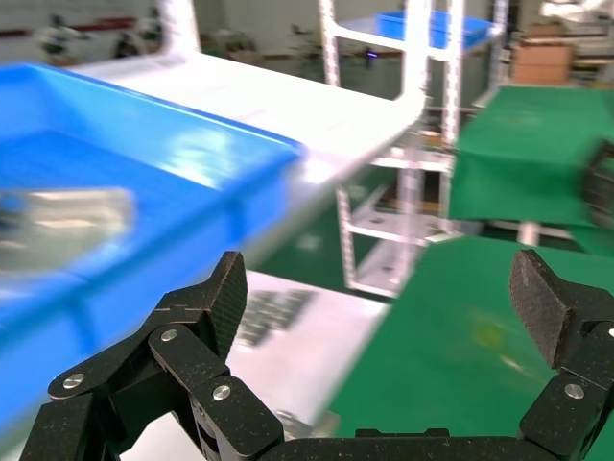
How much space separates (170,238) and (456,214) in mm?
1377

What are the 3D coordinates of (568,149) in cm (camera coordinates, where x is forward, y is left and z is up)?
(134.1, -89.1, 27.8)

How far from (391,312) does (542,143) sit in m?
1.102

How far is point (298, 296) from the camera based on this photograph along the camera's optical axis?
929mm

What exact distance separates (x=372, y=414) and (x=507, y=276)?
37.6 centimetres

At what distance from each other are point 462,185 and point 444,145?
21.3 cm

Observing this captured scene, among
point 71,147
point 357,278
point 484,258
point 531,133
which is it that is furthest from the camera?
point 357,278

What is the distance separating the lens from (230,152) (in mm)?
398

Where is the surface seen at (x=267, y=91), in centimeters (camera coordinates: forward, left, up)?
(68.7, 6.3, 22.5)

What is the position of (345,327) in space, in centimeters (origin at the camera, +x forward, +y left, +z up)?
(83.9, -8.0, -19.5)

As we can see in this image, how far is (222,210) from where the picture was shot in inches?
11.62

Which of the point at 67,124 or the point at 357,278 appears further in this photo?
the point at 357,278

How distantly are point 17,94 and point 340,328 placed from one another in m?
0.623

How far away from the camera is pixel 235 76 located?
2.410 feet

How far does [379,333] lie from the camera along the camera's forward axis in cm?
62.9

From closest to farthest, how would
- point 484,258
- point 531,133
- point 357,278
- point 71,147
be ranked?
point 71,147 → point 484,258 → point 531,133 → point 357,278

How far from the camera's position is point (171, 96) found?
0.633m

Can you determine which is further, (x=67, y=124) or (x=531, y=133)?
(x=531, y=133)

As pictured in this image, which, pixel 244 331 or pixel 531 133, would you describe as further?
pixel 531 133

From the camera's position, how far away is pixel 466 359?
56.7 cm

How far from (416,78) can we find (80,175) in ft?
1.545

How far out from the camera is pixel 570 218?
136.2cm

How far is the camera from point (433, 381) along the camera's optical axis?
542 millimetres
